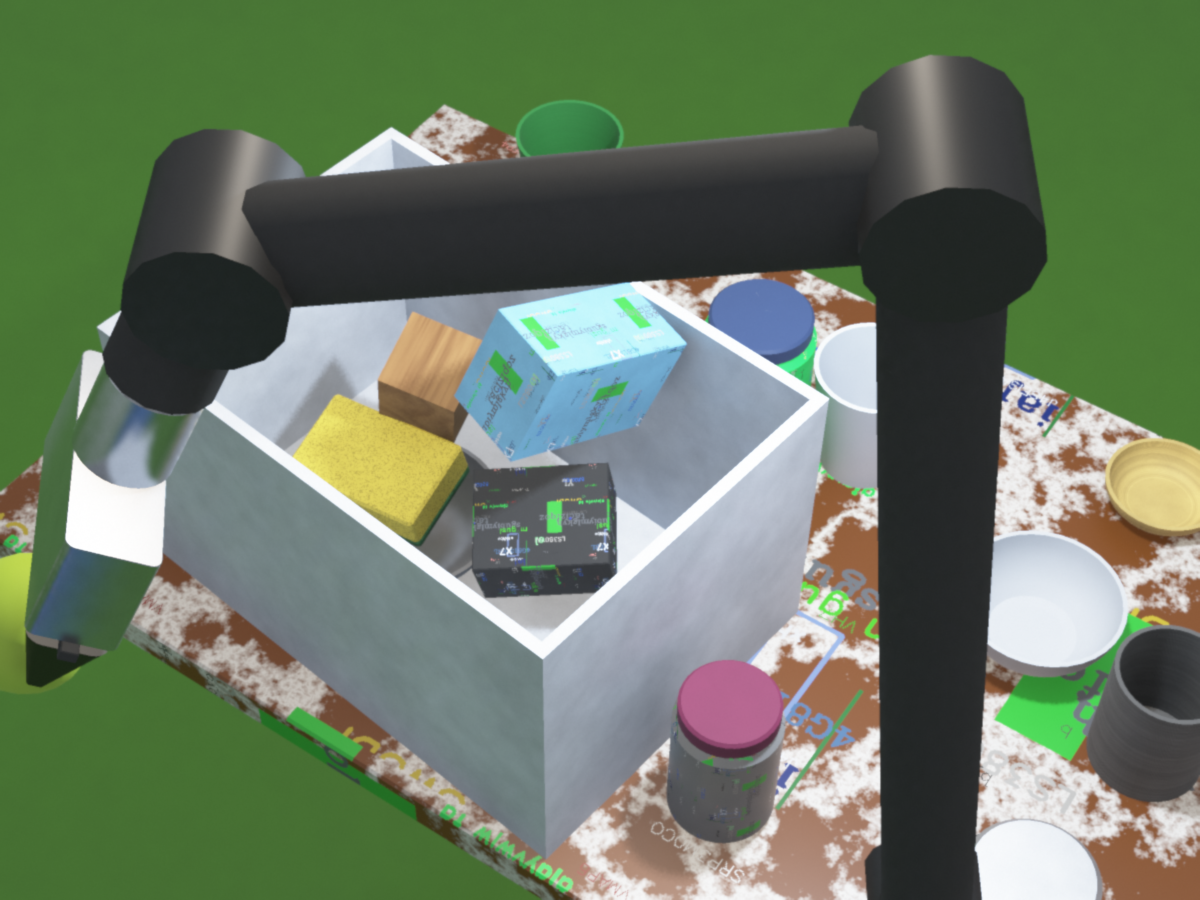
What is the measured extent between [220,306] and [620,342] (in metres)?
0.495

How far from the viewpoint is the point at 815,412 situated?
4.051ft

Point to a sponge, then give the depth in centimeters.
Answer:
(384,466), 138.6 centimeters

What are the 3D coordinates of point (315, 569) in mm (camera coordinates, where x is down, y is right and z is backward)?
(74, -177, -1259)

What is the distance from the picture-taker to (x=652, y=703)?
1.279 metres

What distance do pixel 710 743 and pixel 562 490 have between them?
223mm

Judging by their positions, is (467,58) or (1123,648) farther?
(467,58)

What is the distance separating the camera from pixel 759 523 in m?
1.260

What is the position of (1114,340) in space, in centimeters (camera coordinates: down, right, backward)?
(-13.9, 65.4, -257.1)

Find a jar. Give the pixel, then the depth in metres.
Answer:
[725, 751], 1.204 metres

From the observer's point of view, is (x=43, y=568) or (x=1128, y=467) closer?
(x=43, y=568)

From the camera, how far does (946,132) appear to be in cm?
70.0

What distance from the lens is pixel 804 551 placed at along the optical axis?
135.2 centimetres

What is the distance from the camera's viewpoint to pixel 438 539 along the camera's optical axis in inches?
56.52

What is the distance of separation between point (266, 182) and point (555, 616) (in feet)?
2.134

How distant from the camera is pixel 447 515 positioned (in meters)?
1.450

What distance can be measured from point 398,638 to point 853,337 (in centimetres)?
42.7

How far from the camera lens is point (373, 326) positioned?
4.919 ft

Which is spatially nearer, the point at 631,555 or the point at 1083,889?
the point at 1083,889
